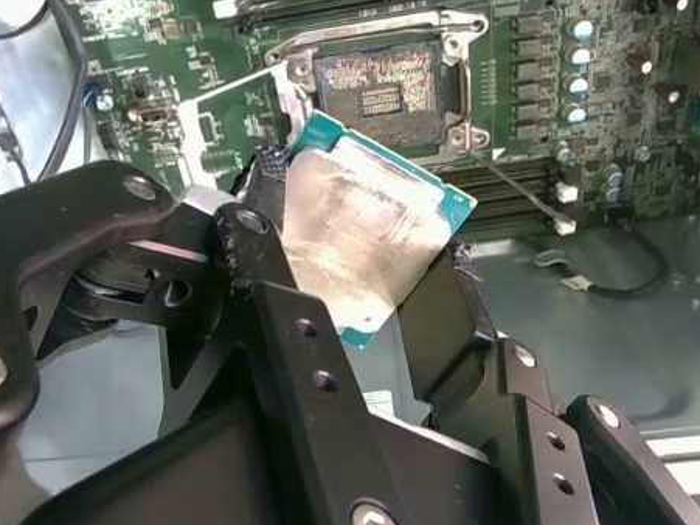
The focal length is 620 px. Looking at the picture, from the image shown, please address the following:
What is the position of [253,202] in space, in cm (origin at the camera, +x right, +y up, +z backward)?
(-2.0, 1.2, -12.6)

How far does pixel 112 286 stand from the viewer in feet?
0.33

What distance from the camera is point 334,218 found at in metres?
0.14

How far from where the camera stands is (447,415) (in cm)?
12.0

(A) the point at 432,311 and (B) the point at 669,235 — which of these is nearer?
(A) the point at 432,311

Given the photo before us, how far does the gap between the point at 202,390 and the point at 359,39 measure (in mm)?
225

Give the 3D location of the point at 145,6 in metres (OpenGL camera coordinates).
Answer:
(-0.092, 0.115, -0.272)

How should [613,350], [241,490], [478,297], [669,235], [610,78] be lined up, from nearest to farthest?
[241,490] < [478,297] < [613,350] < [610,78] < [669,235]

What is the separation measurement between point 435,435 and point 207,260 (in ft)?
0.16

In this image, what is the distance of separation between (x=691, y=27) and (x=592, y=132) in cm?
6.1

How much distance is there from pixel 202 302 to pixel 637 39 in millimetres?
263

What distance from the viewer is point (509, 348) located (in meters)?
0.12

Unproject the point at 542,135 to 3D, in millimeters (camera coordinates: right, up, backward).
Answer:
(96, 63, -314)

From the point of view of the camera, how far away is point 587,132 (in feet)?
1.03

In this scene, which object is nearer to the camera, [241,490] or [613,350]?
[241,490]

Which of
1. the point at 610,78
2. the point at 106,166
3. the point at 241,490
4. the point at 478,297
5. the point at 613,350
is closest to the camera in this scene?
the point at 241,490

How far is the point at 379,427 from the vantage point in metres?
0.09

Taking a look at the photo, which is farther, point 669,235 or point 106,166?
point 669,235

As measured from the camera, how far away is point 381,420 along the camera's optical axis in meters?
0.09

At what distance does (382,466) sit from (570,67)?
270mm

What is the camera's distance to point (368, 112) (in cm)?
30.0

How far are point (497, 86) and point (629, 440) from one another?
0.22m

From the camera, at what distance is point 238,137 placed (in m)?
0.31
